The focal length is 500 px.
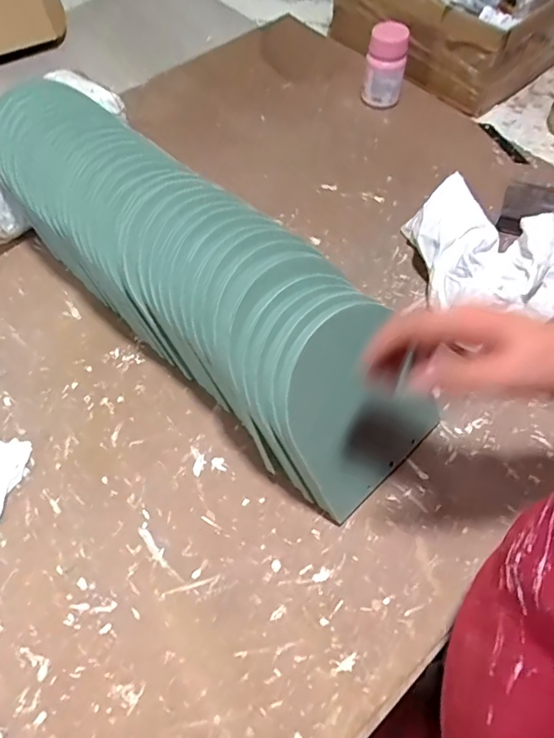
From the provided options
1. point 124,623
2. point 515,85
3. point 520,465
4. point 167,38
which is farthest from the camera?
point 167,38

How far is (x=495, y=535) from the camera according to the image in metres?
0.45

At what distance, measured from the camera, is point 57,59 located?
887 mm

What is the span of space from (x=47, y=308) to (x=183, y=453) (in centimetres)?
25.8

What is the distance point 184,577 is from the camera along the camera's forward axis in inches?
17.26

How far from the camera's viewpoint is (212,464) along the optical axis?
49.0cm

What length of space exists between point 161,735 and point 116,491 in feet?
0.66

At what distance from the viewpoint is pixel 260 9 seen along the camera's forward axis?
1.02m

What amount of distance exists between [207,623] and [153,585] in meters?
0.06

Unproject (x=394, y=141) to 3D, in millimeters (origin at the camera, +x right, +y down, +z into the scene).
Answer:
(170, -331, 728)

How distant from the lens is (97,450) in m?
0.50

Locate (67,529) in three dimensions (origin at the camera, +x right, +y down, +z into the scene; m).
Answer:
(-0.193, 0.148, 0.463)

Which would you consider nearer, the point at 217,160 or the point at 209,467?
the point at 209,467

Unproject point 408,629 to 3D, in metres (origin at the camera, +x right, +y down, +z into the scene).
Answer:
(0.108, 0.214, 0.412)

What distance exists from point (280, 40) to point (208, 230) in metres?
0.60

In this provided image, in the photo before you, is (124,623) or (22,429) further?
(22,429)

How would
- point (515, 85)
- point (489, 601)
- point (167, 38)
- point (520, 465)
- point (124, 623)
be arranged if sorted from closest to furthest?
point (489, 601), point (124, 623), point (520, 465), point (515, 85), point (167, 38)

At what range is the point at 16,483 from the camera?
1.582ft

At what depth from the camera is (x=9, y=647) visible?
415mm

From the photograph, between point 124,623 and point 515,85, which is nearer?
point 124,623

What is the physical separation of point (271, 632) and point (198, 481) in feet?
0.48

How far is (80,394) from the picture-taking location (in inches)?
21.06

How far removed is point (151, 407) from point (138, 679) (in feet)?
0.80
